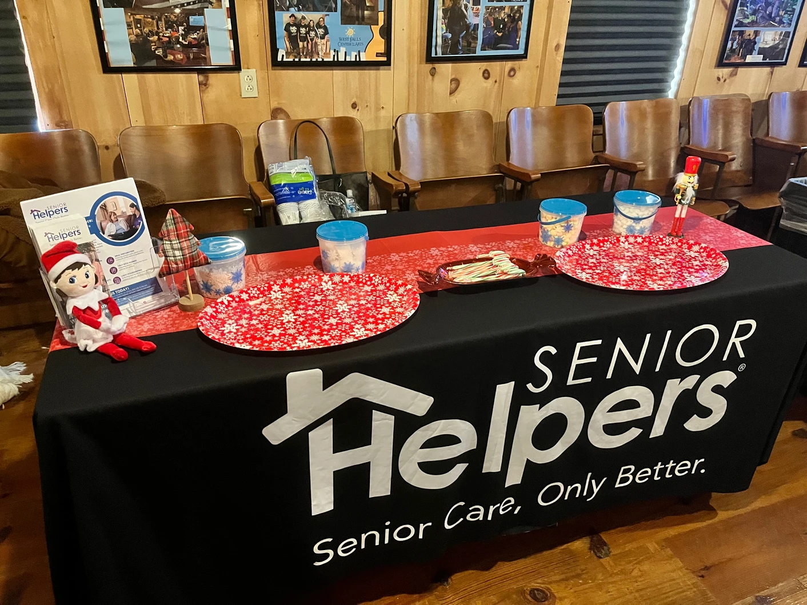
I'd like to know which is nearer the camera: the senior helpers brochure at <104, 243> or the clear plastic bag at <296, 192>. senior helpers brochure
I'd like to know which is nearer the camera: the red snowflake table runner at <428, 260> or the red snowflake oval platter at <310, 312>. red snowflake oval platter
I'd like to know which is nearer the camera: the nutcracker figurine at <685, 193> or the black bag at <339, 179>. nutcracker figurine
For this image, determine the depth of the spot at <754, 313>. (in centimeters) 161.0
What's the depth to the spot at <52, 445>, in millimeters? 1216
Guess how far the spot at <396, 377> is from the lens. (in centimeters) 138.9
